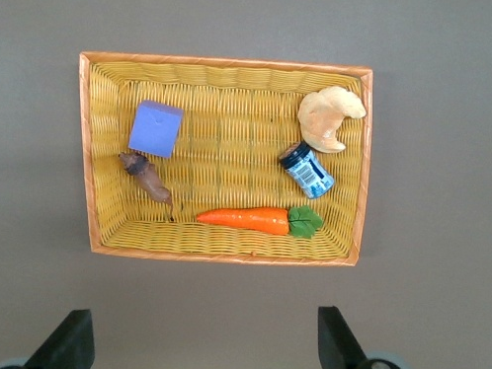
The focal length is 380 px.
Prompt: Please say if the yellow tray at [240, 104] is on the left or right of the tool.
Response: Right.

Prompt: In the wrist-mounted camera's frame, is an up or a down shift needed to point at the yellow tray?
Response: Up.

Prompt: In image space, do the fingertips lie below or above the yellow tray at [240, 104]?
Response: Below.

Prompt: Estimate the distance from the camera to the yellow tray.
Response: 575 mm.

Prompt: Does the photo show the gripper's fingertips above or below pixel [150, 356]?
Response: Above.

